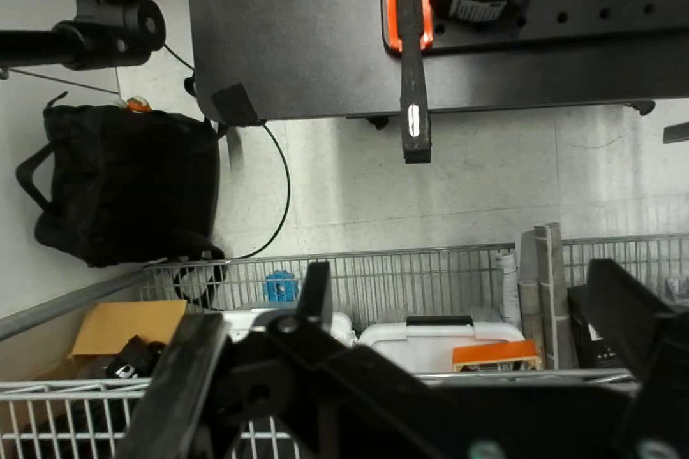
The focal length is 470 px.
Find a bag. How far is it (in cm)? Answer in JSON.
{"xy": [129, 211], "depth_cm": 82.8}
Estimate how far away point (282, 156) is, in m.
1.14
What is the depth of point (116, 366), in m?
0.82
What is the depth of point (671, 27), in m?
0.28
